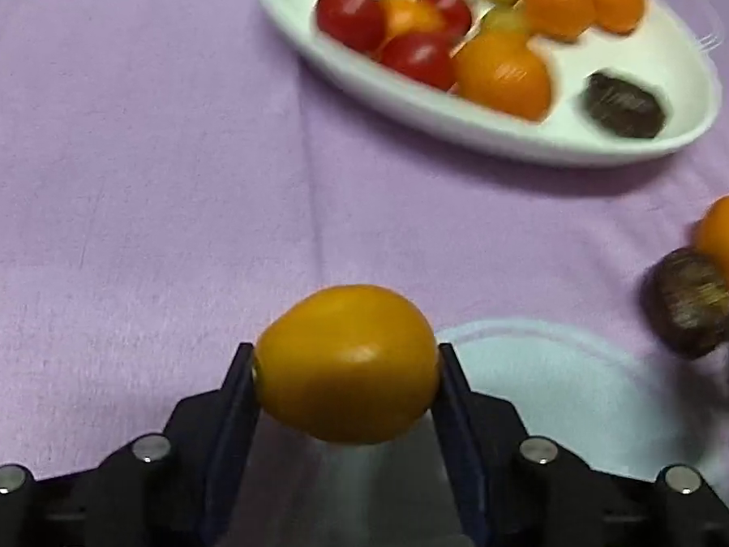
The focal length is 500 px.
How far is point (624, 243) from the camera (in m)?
0.18
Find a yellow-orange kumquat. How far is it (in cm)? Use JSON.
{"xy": [348, 375], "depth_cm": 9.8}
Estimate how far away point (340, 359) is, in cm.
9.8
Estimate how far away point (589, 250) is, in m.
0.17
